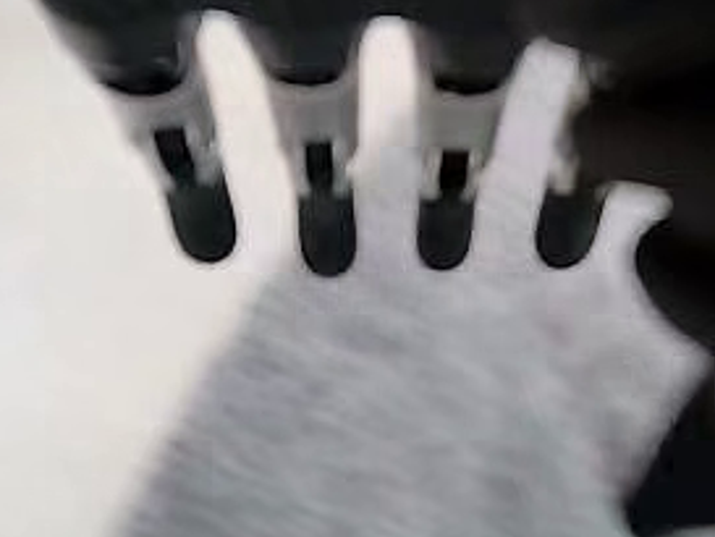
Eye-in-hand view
Query: Is the surface at (622, 472) set back farther from the camera than the surface at (606, 90)?
Result: yes
Query: Looking at this photo, what's the depth of the surface at (567, 255)?
Result: 0.166 m
Query: What's the depth of the surface at (582, 533) in this frame?
Result: 0.634 m
Query: Based on this photo, what's the distance between the surface at (582, 533) and the surface at (622, 472)?
Result: 0.069 m
